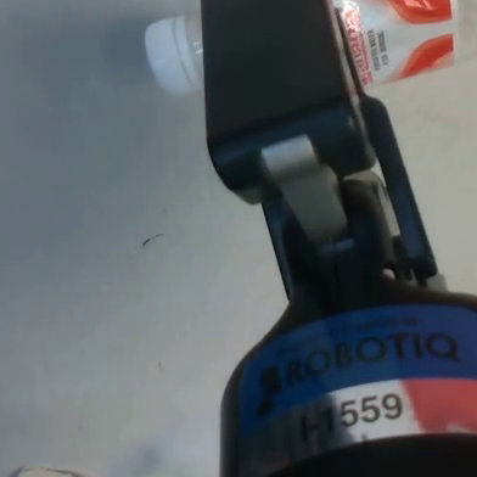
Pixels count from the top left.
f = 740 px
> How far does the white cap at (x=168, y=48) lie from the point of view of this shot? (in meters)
Roughly 0.302 m.
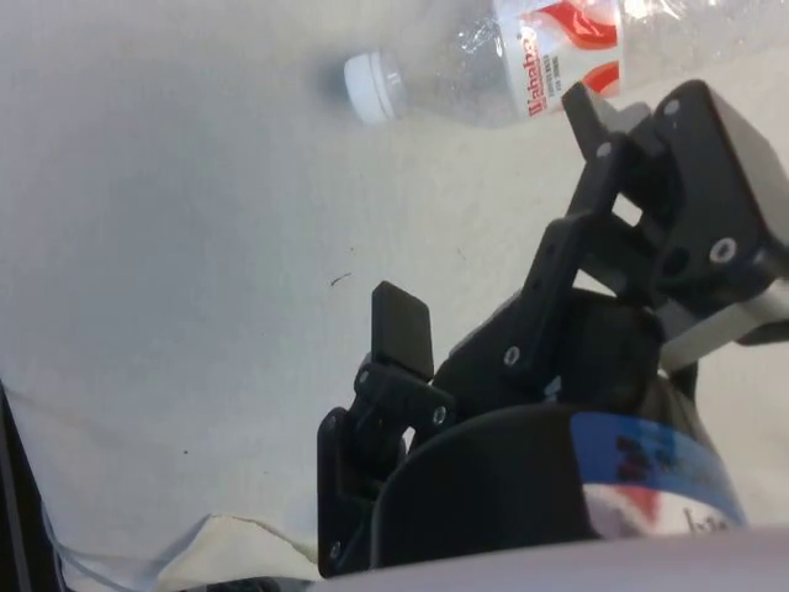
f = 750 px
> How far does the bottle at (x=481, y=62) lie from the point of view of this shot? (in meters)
Roughly 0.324 m.
